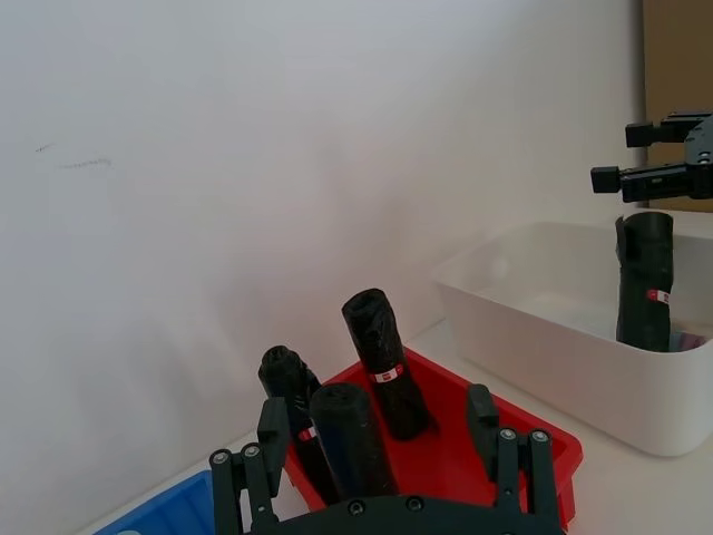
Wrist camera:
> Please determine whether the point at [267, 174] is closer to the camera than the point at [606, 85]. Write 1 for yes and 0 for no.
1
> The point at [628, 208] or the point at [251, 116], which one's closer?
the point at [251, 116]
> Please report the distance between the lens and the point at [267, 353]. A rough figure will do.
Depth: 38 centimeters.
